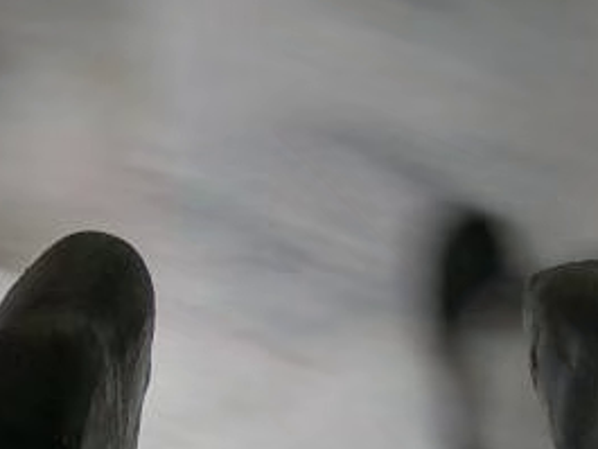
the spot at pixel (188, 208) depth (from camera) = 63.9 centimeters.
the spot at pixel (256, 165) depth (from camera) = 62.7 centimeters.
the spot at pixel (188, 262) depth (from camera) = 63.8 centimeters.
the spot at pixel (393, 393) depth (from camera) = 62.8 centimeters.
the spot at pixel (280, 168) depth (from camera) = 62.4 centimeters.
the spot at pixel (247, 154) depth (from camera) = 62.9 centimeters.
